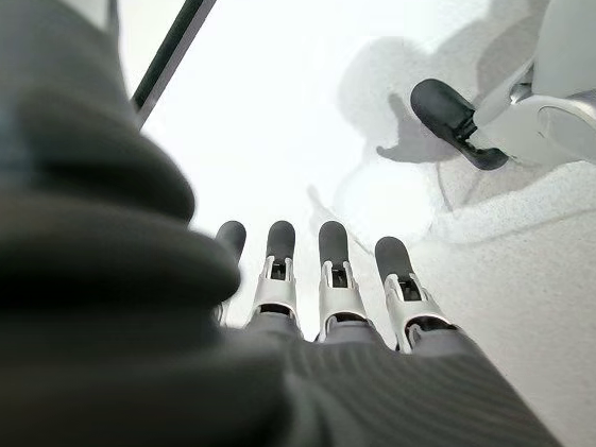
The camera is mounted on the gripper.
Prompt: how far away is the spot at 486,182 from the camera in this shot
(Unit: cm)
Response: Approximately 54.1 cm.

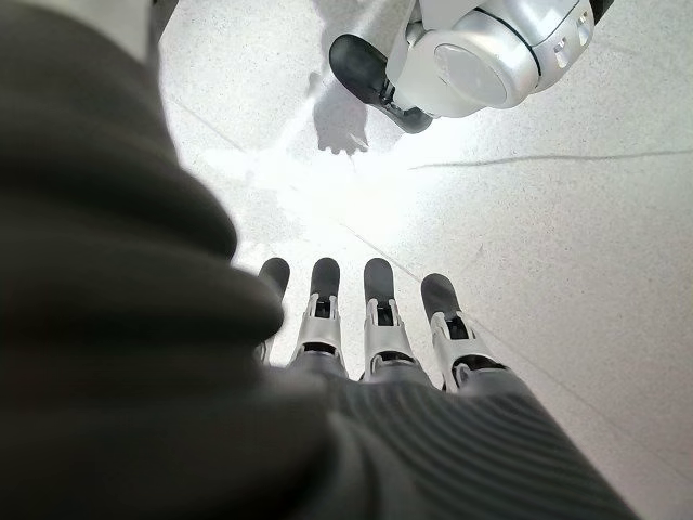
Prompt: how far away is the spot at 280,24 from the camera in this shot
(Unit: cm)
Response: Approximately 49.3 cm.

